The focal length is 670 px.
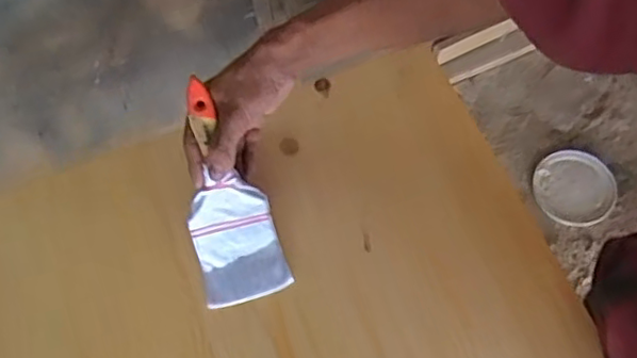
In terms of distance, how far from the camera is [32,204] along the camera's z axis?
635 mm

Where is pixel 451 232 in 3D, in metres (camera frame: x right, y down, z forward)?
(0.135, 0.055, 0.685)

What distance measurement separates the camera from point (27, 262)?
62.0cm

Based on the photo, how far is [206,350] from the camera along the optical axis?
25.54 inches

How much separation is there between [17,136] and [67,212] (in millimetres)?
492

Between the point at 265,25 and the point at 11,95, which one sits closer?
the point at 11,95

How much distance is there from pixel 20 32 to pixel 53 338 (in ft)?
1.519

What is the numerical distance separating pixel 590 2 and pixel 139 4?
737 millimetres

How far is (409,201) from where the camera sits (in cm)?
69.0

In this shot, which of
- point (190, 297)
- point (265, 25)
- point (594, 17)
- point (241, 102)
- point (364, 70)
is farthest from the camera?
point (265, 25)

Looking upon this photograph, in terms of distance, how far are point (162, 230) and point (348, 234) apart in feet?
0.611

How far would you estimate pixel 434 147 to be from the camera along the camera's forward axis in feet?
2.281

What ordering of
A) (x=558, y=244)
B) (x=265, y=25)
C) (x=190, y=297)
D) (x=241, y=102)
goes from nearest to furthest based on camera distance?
(x=241, y=102)
(x=190, y=297)
(x=265, y=25)
(x=558, y=244)

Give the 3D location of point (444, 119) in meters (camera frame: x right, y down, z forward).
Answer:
(0.132, -0.062, 0.700)

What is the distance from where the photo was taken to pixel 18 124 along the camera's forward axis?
103.8 cm

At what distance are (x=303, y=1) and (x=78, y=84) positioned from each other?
1.331 ft

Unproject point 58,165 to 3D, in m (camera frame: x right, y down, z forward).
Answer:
(-0.447, -0.023, 1.153)

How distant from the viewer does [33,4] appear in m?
0.864

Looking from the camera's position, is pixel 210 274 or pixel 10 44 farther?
pixel 10 44

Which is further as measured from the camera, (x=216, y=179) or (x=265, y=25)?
(x=265, y=25)

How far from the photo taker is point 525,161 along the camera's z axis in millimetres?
1550

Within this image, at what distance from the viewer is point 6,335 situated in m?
0.601

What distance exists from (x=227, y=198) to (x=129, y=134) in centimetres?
64.3
